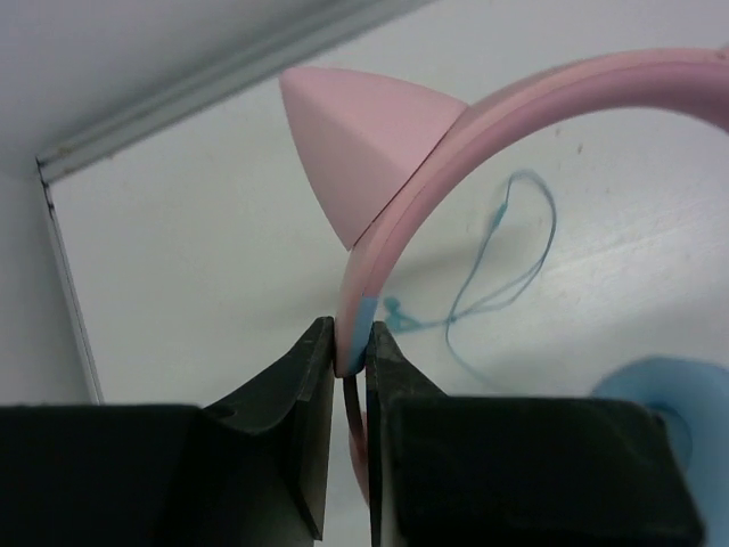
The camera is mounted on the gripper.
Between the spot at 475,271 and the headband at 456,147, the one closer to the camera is the headband at 456,147.
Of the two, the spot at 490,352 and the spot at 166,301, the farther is the spot at 166,301.
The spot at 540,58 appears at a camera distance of 17.0 inches.
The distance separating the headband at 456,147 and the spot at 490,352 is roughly 13.4 inches.
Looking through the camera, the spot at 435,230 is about 17.2 inches away.
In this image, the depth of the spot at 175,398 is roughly 18.7 inches.
